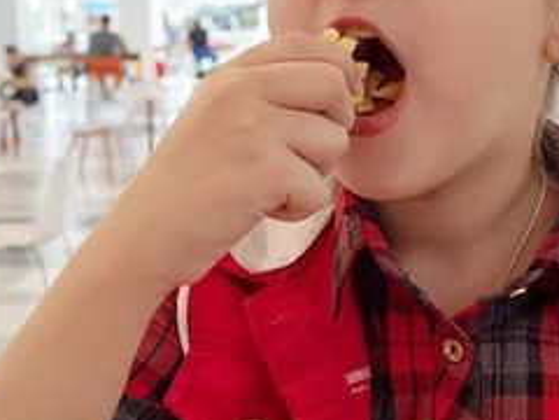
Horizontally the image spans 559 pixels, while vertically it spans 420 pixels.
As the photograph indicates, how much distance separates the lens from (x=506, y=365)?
848mm

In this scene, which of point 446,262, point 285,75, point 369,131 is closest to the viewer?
point 285,75

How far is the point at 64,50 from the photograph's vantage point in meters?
18.8

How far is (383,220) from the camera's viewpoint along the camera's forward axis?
950 millimetres

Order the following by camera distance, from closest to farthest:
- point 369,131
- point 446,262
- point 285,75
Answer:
point 285,75
point 369,131
point 446,262

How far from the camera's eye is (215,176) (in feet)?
2.24

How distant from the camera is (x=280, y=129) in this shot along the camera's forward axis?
68 centimetres

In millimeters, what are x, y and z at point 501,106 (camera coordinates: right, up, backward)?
(184, 86, -841)

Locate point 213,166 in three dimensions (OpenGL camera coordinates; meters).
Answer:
(-0.04, 0.03, -0.68)

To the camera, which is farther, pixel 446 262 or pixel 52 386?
pixel 446 262

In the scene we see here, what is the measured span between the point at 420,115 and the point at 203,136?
192mm

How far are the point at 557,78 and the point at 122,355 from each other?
0.55m

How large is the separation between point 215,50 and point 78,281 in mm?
22112

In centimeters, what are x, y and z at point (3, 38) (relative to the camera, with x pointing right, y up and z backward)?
(-431, 271, -1689)

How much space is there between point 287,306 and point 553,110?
369 mm

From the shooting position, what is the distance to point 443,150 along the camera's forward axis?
31.9 inches

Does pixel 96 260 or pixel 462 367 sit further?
pixel 462 367

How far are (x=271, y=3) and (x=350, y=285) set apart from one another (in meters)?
0.25

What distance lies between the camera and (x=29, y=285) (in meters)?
5.42

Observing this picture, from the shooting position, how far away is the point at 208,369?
34.2 inches

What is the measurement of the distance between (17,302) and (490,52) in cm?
454

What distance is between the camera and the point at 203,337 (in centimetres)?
88
